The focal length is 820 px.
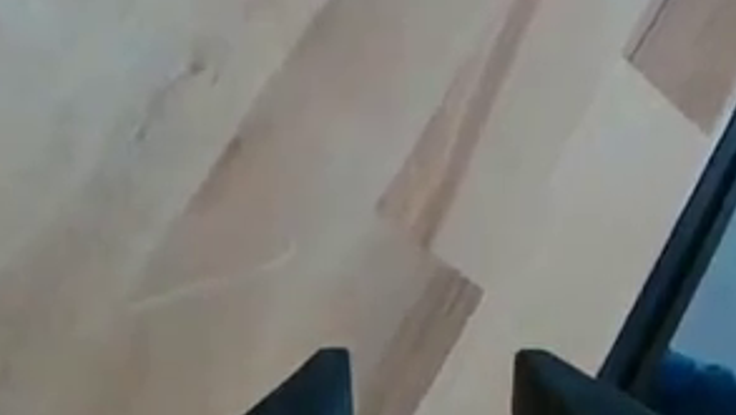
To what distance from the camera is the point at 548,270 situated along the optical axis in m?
0.255

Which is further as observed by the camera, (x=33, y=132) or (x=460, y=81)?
(x=460, y=81)

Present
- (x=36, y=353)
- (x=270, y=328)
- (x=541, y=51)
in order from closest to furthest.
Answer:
(x=36, y=353)
(x=270, y=328)
(x=541, y=51)

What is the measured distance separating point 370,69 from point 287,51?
0.080 feet

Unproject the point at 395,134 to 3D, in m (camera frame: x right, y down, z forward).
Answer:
(0.008, -0.021, 0.234)

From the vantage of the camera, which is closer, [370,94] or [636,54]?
[370,94]

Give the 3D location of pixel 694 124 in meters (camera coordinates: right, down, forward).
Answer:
(0.112, -0.028, 0.280)

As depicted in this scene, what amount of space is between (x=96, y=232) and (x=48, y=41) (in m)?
0.047

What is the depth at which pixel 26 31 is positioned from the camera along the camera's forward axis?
7.67 inches

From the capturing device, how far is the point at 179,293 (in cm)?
20.9

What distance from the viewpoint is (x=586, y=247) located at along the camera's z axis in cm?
26.1

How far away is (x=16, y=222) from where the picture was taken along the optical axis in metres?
0.193

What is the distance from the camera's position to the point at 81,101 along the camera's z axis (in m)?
0.200

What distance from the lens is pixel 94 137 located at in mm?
201

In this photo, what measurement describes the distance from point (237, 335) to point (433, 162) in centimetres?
7.5

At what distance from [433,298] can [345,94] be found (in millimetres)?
64

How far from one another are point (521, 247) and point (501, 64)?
56 mm

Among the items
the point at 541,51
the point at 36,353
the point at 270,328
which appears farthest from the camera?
the point at 541,51

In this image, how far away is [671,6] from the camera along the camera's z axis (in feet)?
0.906

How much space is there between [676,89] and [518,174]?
0.070 m

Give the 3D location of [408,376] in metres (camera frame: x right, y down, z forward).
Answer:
(0.012, 0.049, 0.235)

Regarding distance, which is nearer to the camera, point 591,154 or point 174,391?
point 174,391

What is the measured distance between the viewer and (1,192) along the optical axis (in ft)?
0.629
